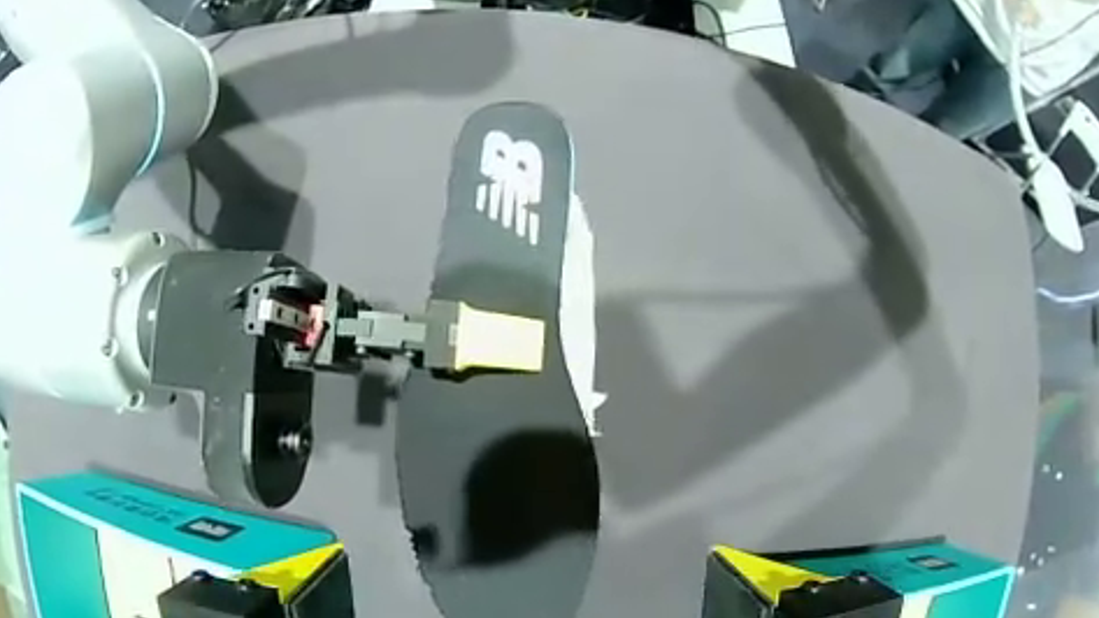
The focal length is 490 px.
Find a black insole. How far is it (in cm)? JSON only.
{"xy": [498, 468], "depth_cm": 20.7}
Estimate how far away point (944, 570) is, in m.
0.38
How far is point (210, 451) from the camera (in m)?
0.17
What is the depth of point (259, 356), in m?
0.18
